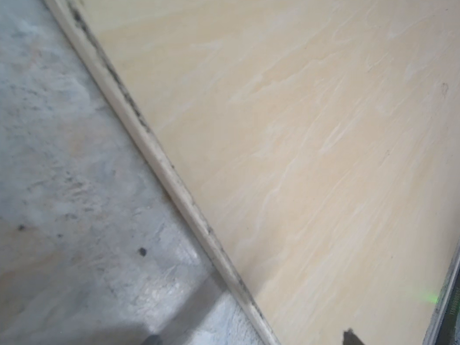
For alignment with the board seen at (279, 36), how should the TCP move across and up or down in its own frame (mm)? You'd move 9 mm to the right and 82 mm up.
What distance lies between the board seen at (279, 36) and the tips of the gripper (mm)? It's 102 mm.
